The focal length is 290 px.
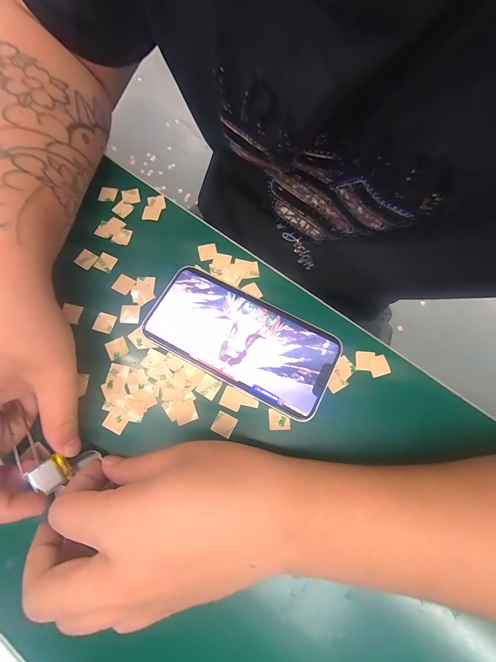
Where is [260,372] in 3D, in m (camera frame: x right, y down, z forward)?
(0.009, 0.030, 0.216)

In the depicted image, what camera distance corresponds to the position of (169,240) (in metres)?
0.259

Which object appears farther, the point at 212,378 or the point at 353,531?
the point at 212,378

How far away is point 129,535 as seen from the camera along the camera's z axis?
126 millimetres

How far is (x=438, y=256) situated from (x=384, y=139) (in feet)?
0.238

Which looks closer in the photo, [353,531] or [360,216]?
[353,531]

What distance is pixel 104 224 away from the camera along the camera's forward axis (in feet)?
0.859

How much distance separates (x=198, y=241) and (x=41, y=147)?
12.6 centimetres

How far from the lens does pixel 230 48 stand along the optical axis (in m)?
0.173

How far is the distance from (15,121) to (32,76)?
39 mm

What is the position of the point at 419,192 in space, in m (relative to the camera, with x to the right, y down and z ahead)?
(0.092, -0.074, 0.157)

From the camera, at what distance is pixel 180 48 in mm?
208

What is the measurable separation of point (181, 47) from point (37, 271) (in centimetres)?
18.5

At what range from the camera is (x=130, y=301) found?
240mm

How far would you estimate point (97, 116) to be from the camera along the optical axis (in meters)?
0.249

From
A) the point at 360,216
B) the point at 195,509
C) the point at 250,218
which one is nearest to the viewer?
the point at 195,509

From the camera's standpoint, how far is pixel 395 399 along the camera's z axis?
8.72 inches

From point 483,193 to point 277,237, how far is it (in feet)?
0.579

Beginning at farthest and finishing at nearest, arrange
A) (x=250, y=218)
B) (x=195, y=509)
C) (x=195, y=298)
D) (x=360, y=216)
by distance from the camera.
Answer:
(x=250, y=218) > (x=195, y=298) > (x=360, y=216) > (x=195, y=509)

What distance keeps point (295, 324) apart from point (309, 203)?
10.6 centimetres

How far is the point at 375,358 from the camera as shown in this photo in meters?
0.231

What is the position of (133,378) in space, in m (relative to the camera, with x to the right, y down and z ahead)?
(-0.087, 0.036, 0.220)
